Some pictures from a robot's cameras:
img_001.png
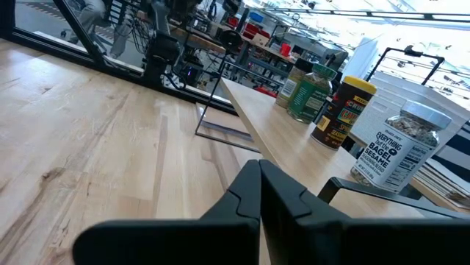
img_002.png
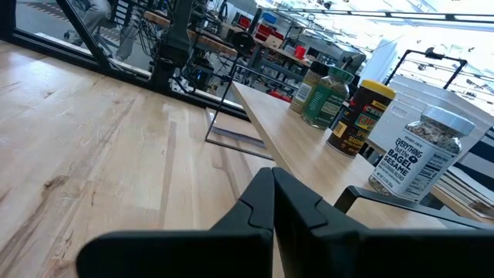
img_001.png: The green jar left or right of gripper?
right
